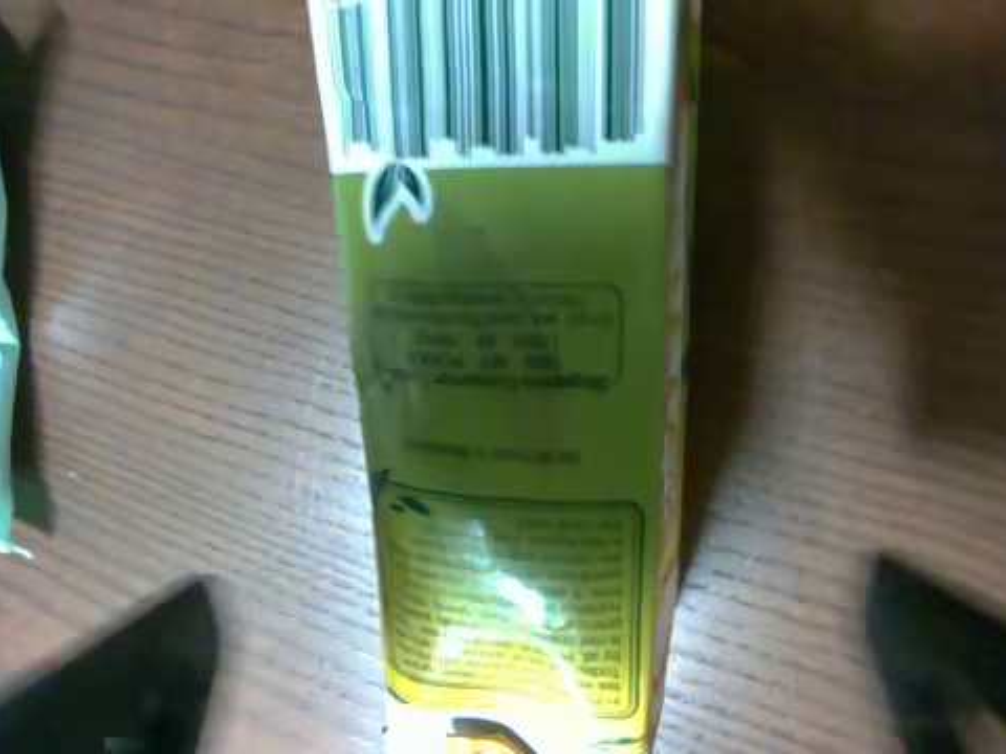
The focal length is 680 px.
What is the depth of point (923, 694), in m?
0.073
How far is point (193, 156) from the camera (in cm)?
13.9
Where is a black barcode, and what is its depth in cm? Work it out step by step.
Pixel: (510, 76)
Edge pixels: (334, 79), (644, 79)
Size in pixels = 644 - 334 = 310 px
Actual size ~ 3.1 cm
Distance = focal length * actual size / size in pixels = 680 * 3.1 / 310 = 6.8 cm
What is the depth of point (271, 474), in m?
0.158
